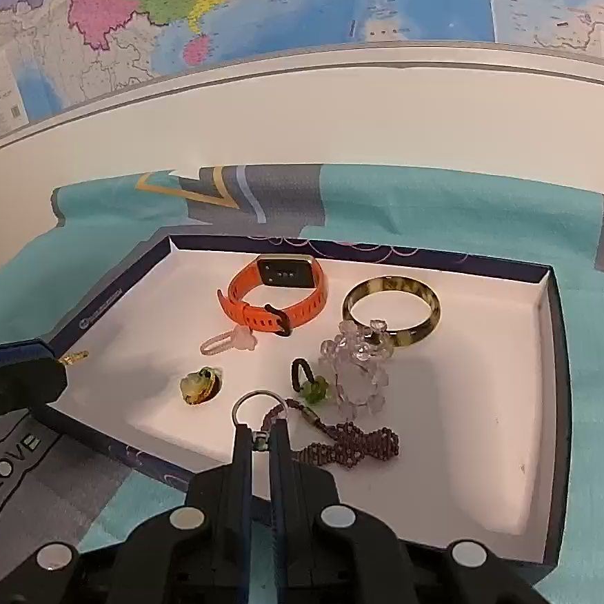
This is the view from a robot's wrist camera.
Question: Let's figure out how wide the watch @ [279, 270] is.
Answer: about 6.9cm

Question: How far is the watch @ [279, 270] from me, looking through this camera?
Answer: about 29.5cm

